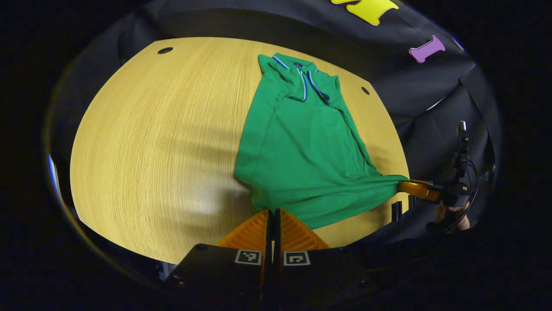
Which one is more in the foreground, the surface at 325,178 or the surface at 317,250?
[A] the surface at 317,250
[B] the surface at 325,178
=> A
Could you tell me how far apart the surface at 169,109 and the green polo shirt seen at 302,147 really are?
[A] 274 millimetres
[B] 171 millimetres
=> A
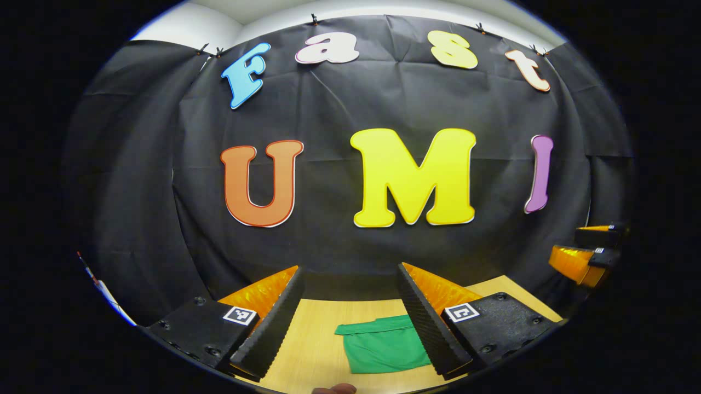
Could you tell me how far apart the surface at 311,201 and the surface at 398,193 really are?
[A] 177 millimetres
[B] 366 millimetres
[C] 755 millimetres
[D] 1560 millimetres
=> A
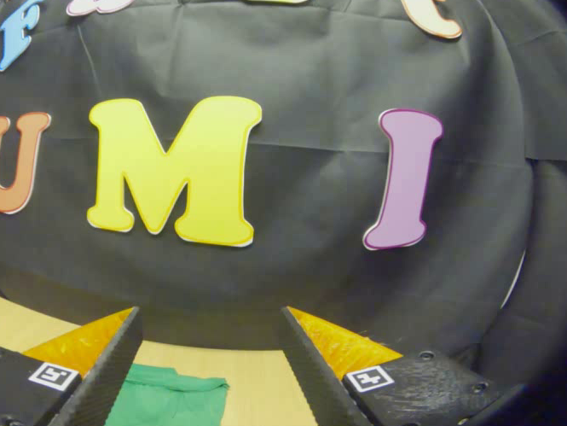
Could you tell me how far apart the surface at 181,80 and the surface at 286,88 really are?
[A] 588 millimetres
[B] 124 millimetres
[C] 209 millimetres
[D] 350 millimetres
=> C
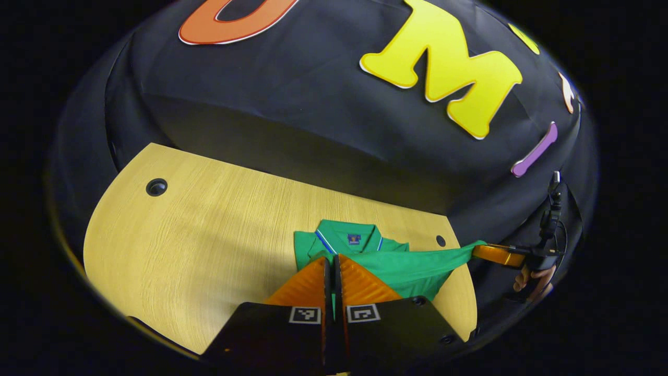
Could you tell me how far apart the surface at 234,266 and the surface at 290,310 really are?
[A] 319 millimetres
[B] 212 millimetres
=> B
